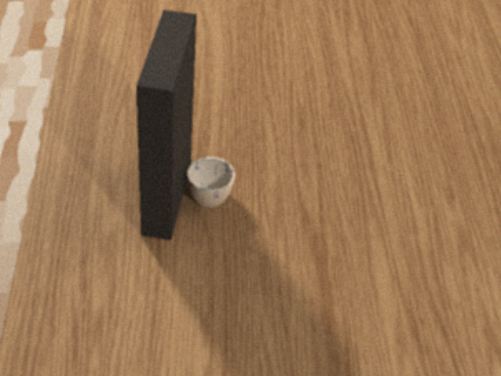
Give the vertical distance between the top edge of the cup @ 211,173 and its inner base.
3.3 cm
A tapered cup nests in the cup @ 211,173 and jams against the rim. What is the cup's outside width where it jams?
4.9 cm
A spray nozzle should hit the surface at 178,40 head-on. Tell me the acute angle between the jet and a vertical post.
0 deg
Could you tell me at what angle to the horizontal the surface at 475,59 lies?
0 deg
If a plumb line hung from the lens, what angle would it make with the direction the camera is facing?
43 deg
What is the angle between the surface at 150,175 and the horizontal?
90 deg
